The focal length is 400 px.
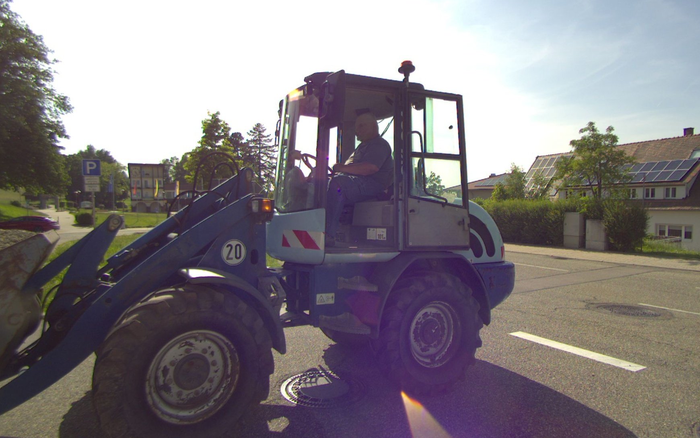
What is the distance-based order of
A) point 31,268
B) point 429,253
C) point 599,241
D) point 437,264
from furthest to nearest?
point 599,241
point 437,264
point 429,253
point 31,268

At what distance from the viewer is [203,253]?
2.93 m

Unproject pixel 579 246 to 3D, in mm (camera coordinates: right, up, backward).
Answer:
(9669, -1106, -16697)

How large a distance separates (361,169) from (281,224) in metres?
0.96

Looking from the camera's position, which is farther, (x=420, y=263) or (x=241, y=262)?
(x=420, y=263)

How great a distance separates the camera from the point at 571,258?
1370 centimetres

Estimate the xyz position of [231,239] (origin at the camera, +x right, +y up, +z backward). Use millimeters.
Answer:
(-951, -156, -3188)

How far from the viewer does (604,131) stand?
1798 centimetres

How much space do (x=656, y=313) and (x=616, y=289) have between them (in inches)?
81.8

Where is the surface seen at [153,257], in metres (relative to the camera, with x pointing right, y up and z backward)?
(-1.52, -0.29, -3.07)

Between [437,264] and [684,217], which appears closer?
[437,264]

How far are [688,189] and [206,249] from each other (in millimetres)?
41684

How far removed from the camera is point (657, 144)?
38232mm

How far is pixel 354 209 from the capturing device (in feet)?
12.5

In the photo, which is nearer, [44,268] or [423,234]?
[44,268]

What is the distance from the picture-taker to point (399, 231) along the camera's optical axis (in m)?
3.61

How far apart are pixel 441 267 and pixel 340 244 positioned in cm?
94

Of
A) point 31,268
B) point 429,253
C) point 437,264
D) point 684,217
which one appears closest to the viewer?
point 31,268

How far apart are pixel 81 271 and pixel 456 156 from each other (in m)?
3.11

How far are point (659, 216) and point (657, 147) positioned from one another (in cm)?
783

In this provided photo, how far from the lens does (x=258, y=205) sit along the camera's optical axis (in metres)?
3.17

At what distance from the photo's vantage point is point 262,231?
3217mm

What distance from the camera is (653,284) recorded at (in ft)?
29.3
